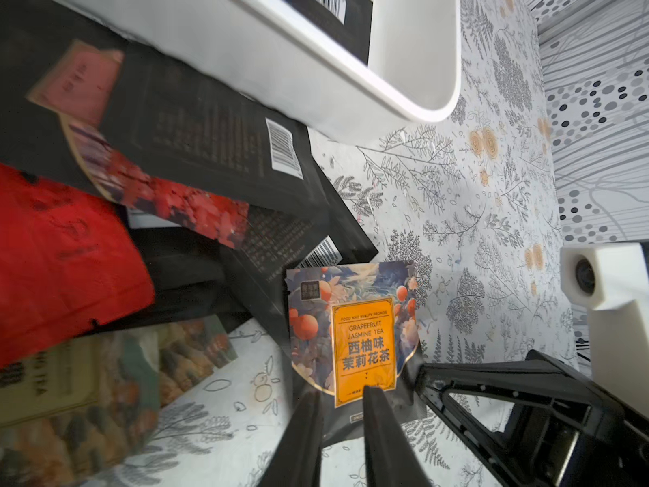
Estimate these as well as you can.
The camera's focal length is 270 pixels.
farther from lens, point (445, 70) or point (486, 234): Point (486, 234).
point (611, 39) z distance from camera: 49.4 cm.
estimated depth of point (514, 240): 35.1 cm.
depth of point (337, 246): 15.5 cm.
point (353, 259) camera distance: 16.1 cm.
